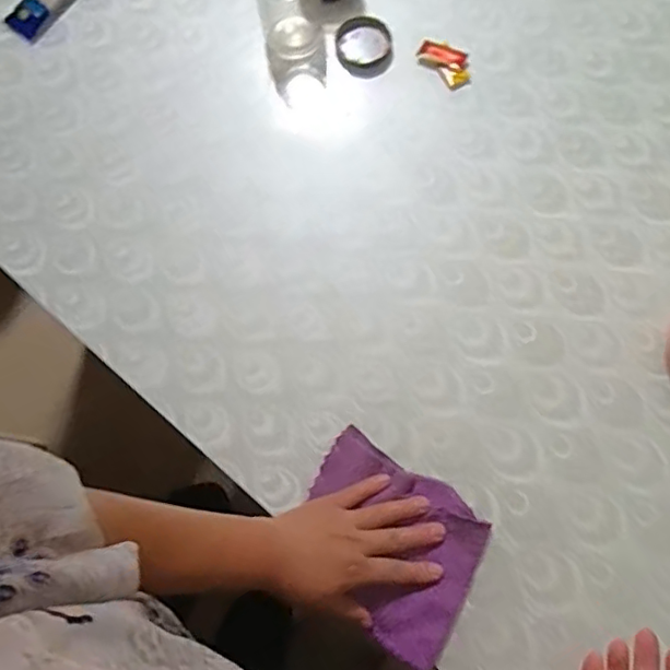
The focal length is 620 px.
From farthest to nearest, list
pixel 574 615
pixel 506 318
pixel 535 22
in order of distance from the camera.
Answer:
1. pixel 535 22
2. pixel 506 318
3. pixel 574 615

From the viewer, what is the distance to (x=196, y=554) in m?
0.471

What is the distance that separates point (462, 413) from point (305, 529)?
188 mm

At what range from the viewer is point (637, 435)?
574 millimetres

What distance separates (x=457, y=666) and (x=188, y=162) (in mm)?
579

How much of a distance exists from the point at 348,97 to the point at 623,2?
35.0cm

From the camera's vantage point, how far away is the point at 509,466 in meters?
0.581

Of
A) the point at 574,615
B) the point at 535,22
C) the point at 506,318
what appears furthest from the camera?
the point at 535,22

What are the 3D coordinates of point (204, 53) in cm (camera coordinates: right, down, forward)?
(-15.3, -33.3, 73.6)

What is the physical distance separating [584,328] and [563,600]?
257 millimetres

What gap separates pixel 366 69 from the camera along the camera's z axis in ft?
2.342

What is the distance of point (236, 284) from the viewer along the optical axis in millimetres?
652

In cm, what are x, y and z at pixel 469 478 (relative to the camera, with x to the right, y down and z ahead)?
(12.9, 13.7, 58.3)

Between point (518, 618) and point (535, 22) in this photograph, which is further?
point (535, 22)

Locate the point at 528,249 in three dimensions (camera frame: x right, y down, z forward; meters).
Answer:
(0.202, -0.089, 0.635)

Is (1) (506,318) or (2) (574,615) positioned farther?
(1) (506,318)

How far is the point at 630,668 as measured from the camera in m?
0.458

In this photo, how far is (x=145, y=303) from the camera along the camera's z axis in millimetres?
640

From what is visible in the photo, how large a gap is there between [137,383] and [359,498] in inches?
10.12

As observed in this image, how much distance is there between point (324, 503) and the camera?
21.80 inches

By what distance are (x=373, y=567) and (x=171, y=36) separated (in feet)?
2.075

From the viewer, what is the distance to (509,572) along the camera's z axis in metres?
0.555
